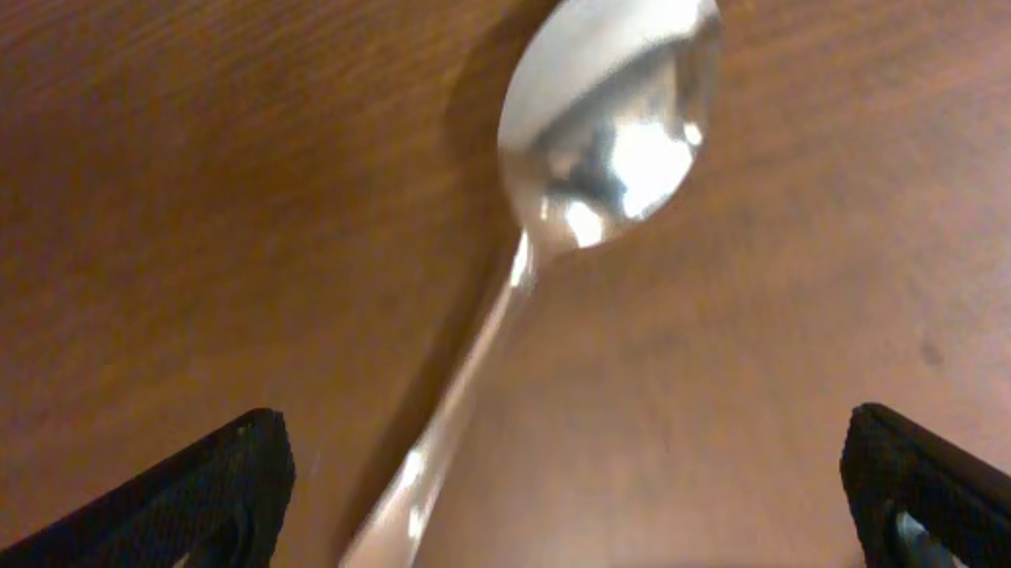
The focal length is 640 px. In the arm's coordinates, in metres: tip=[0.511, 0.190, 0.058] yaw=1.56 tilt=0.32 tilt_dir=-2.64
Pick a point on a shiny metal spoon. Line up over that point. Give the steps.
Shiny metal spoon: at (615, 77)
Where the gripper would land: (608, 314)
Error right in the image ~ 0.000 m
Error up in the image ~ 0.056 m
Image right, in the arm's axes = (cos(yaw), sin(yaw)) = (cos(1.56), sin(1.56)) = (0.011, 1.000)
Image up, in the arm's axes = (-sin(yaw), cos(yaw)) = (-1.000, 0.011)
Move = error right * image right + error up * image up = 0.000 * (0.011, 1.000) + 0.056 * (-1.000, 0.011) = (-0.056, 0.001) m
New position = tip + move = (0.511, 0.190) + (-0.056, 0.001) = (0.455, 0.191) m
Distance to move = sqrt((-0.056)**2 + 0.001**2) = 0.056 m
Lined up already (within 0.02 m)? 0.056 >= 0.02, so no
